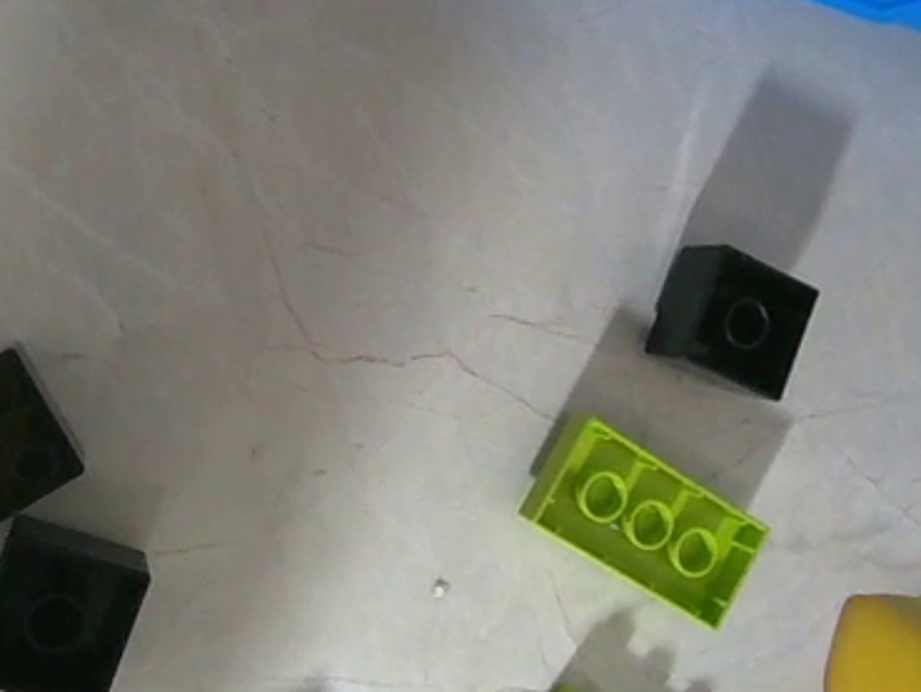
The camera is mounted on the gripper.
Which way in the image should the green brick at (607, 495) be dragged so it ends up nearer the tiny black cube brick at (63, 595), left or right? -> left
Interpolating halfway from the green brick at (607, 495) toward the tiny black cube brick at (63, 595), is the new point to the right or left of where you started? -> left
Working up from the photo's lower edge, would the green brick at (607, 495) be met later than the small black cube at (735, 316)? -> no
Measuring the gap starting at the gripper and ending at the small black cube at (735, 316), which direction would the ruler point, from the camera's view, right or left? -> right
